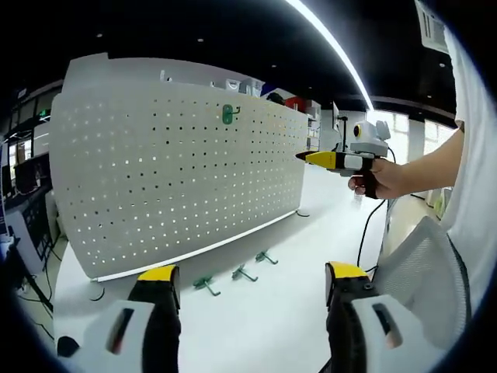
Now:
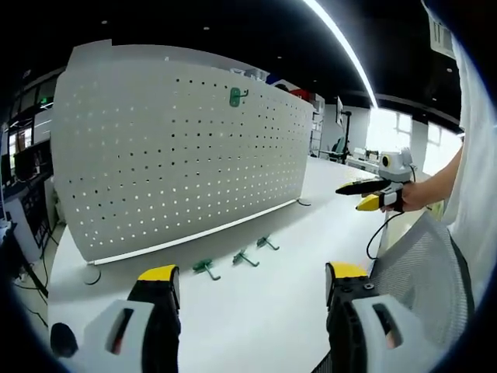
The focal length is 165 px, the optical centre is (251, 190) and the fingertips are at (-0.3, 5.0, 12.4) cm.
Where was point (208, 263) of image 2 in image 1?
[208, 280]
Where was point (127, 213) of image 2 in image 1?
[128, 232]
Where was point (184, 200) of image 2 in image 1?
[182, 219]
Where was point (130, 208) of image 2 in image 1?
[130, 228]
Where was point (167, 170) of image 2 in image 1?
[164, 191]
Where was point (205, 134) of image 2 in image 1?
[200, 154]
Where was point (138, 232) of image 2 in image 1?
[139, 251]
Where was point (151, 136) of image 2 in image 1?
[146, 158]
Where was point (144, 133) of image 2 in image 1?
[139, 155]
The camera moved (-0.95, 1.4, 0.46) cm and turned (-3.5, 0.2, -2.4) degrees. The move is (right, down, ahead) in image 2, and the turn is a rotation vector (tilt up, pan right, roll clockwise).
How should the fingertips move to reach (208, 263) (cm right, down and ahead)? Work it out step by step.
Match in image 1: (208, 280)
Lens distortion: too large to triangulate
Estimated depth: about 28.6 cm
Right of the camera: about -8.2 cm
Down from the camera: about 14.1 cm
Offset = (right, down, depth) - fingertips = (-8.2, 14.1, 28.6) - (-0.3, 5.0, 12.4) = (-7.9, 9.1, 16.2) cm
Would closing now pinch that exact spot? no
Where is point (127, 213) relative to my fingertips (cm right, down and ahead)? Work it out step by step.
Match in image 1: (128, 232)
Lens distortion: too large to triangulate
Estimated depth: about 23.8 cm
Right of the camera: about -22.7 cm
Down from the camera: about 4.2 cm
Offset = (right, down, depth) - fingertips = (-22.7, 4.2, 23.8) - (-0.3, 5.0, 12.4) = (-22.4, -0.8, 11.4) cm
Would closing now pinch that exact spot? no
